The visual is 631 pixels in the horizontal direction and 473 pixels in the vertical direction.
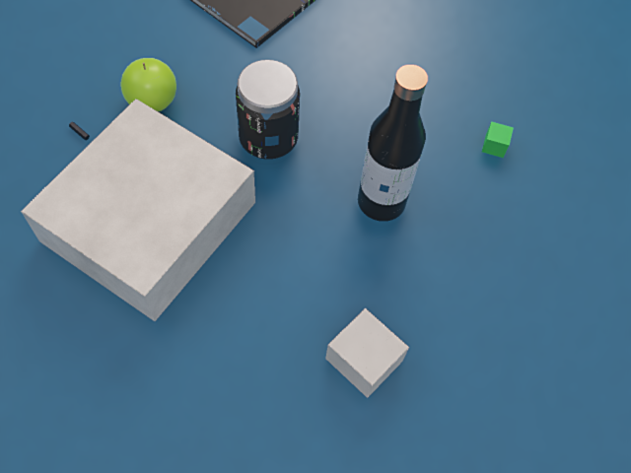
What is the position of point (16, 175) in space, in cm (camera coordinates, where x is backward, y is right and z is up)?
(-90.6, -36.4, 7.4)

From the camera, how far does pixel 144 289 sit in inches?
30.17

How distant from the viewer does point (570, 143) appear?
0.966 meters

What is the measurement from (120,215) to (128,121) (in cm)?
12.5

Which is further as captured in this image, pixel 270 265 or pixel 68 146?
pixel 68 146

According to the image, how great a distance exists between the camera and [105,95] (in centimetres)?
96.9

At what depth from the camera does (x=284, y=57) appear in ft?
3.319

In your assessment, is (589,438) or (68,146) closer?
(589,438)

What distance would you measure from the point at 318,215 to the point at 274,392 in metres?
0.224

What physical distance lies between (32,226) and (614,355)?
2.184 ft

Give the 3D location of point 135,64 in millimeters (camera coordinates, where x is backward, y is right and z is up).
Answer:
(-918, -222, 212)

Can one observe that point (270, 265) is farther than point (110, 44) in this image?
No

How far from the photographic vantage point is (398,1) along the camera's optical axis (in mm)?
1069

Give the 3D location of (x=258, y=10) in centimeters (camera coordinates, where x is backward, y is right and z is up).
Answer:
(-103.4, -7.9, 31.4)

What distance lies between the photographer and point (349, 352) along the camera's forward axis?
77.2 cm

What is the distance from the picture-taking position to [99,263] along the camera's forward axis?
0.778 m

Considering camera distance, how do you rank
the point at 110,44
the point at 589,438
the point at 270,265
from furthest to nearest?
the point at 110,44, the point at 270,265, the point at 589,438

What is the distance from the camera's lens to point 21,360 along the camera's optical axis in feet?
2.625

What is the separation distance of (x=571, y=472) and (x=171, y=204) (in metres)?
0.509

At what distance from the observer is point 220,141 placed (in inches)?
37.13

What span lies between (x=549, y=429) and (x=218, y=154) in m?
0.471

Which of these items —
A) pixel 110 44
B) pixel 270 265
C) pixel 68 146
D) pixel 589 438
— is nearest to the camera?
pixel 589 438

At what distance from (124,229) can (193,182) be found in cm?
9.2
